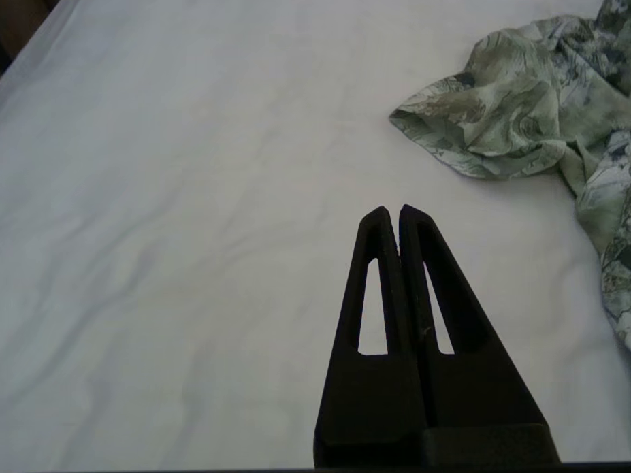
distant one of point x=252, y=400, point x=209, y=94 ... Point x=209, y=94.
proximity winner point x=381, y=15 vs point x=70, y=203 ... Point x=70, y=203.
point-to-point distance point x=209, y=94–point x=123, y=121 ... 83 millimeters.
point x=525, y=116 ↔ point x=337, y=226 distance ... 206 millimeters.
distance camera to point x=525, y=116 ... 395 millimeters.
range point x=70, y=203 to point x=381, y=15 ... 381 millimeters.
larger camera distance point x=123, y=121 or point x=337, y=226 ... Point x=123, y=121.
